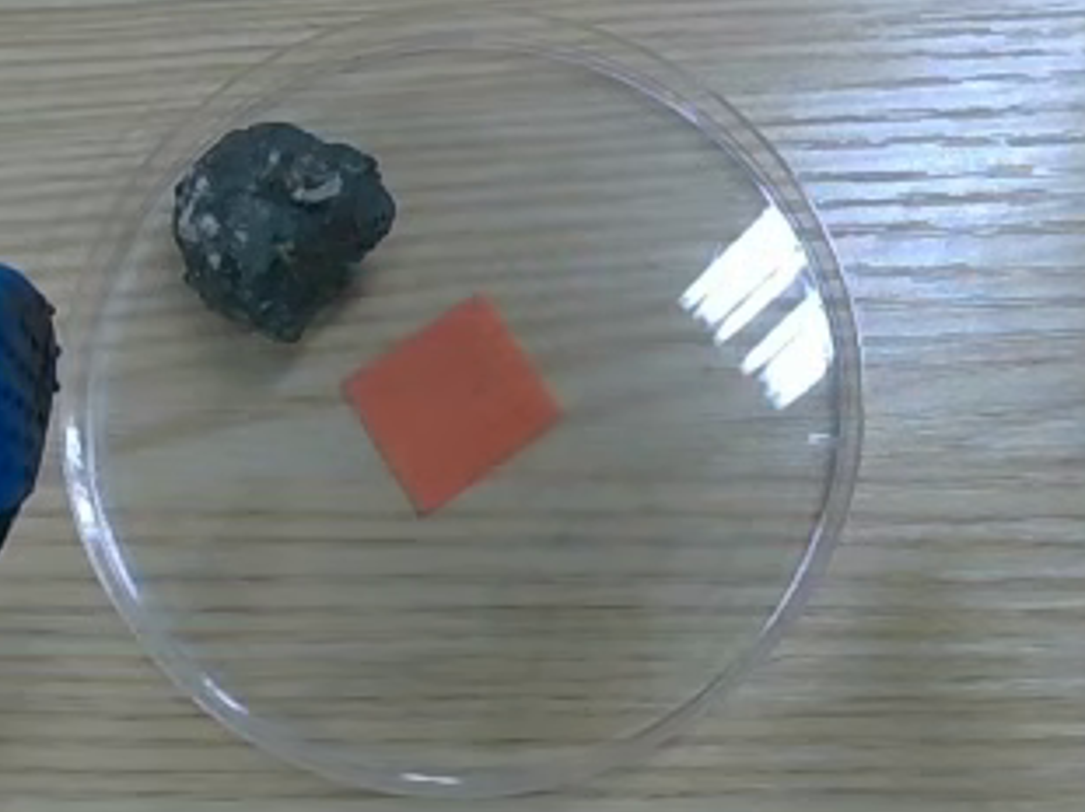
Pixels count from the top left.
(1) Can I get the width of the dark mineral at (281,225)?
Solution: 2.2 cm.
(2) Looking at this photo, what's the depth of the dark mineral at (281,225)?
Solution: 15.3 cm.
